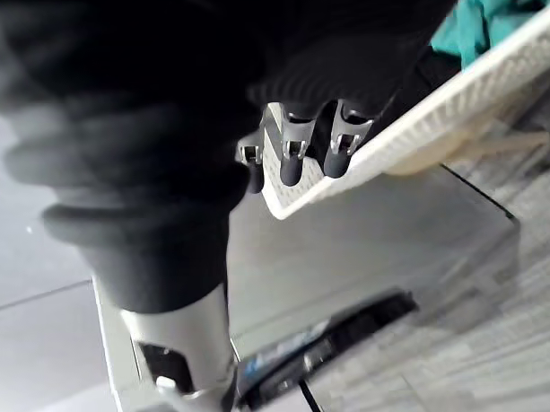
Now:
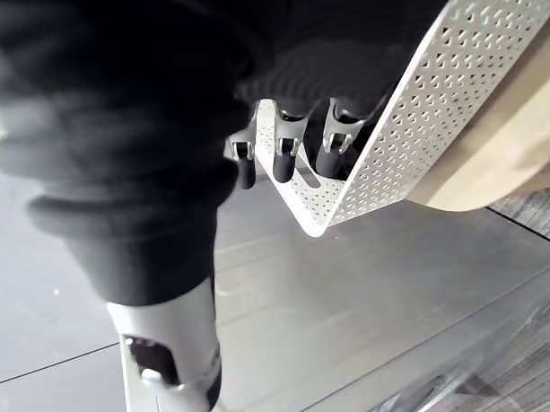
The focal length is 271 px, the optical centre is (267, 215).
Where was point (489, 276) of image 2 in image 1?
[429, 230]
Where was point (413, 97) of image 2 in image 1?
hidden
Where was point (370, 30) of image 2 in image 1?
on the gripper
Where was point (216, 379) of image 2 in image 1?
on the gripper
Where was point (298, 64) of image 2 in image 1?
on the gripper
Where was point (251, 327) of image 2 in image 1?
hidden
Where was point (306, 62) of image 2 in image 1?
on the gripper
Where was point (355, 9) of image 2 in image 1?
on the gripper
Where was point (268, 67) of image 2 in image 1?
on the gripper
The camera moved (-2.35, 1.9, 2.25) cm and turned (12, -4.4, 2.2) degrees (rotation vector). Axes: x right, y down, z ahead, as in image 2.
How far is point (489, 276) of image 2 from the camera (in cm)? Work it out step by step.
Same point in image 1: (429, 230)
Lens distortion: small
With the camera's turn undone = (429, 230) rotated by (-12, 4.4, -2.2) degrees = (466, 284)
Parallax in x = 466 - 489 = -23 px
Pixels from centre = 466 - 267 = 199 px
Depth = (focal length * move right - pixels from centre * move ahead) / parallax = (271 * (-2.35) - 199 * 2.25) / (-23) = (-636.85 - 447.75) / (-23) = -1084.6 / (-23) = 47.2 cm
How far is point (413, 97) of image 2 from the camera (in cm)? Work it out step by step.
Same point in image 1: hidden, so can't triangulate
Depth: about 20.6 cm
